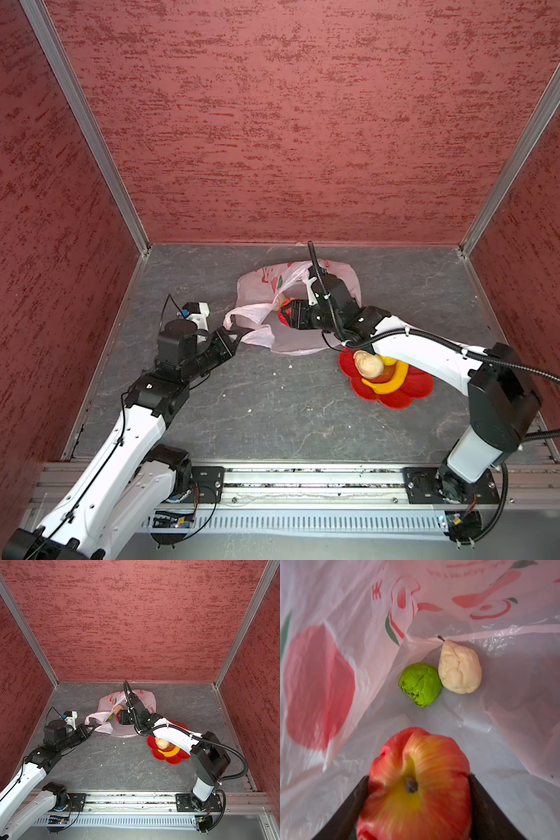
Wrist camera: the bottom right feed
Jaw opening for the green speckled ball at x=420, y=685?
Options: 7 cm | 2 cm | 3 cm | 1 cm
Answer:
7 cm
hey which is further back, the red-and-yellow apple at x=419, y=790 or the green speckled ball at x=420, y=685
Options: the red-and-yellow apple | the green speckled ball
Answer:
the green speckled ball
